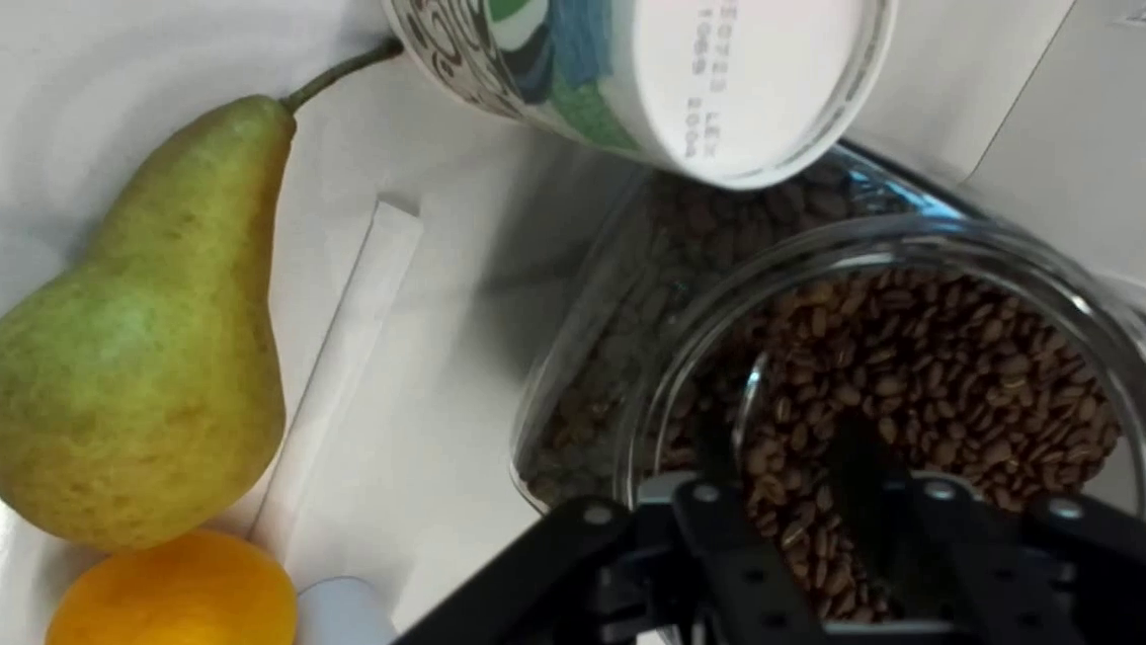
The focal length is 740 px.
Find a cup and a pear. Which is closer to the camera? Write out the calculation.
Cup: pixel (713, 87), depth ≈ 13.8 cm
Pear: pixel (142, 391), depth ≈ 16.3 cm
Comparison: 13.8 < 16.3
Closer: cup
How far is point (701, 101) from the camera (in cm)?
13.7
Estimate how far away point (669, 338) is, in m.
0.172
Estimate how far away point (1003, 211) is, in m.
0.352
